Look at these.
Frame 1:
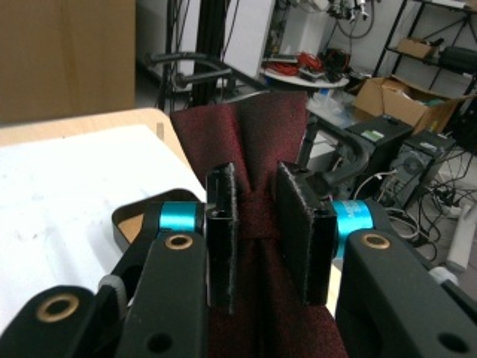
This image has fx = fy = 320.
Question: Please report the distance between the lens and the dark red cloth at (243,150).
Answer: roughly 0.4 feet

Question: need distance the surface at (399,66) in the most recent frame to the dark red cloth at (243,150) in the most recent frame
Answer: roughly 11.0 feet

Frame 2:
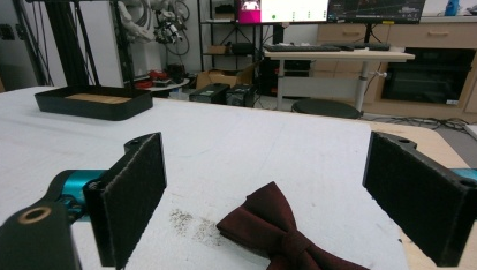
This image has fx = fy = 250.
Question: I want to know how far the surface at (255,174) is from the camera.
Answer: roughly 0.9 feet

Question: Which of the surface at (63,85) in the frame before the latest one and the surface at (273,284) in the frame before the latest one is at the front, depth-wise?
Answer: the surface at (273,284) in the frame before the latest one

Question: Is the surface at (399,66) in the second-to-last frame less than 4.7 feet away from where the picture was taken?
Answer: no

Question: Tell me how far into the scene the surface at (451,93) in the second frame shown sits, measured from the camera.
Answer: roughly 7.3 feet

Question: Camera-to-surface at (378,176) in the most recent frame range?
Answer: roughly 0.3 feet

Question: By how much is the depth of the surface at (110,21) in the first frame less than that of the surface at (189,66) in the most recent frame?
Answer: 6.4 feet

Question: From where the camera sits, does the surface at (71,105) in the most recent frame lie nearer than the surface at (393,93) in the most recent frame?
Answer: yes

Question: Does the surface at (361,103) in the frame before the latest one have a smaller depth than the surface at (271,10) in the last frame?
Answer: no

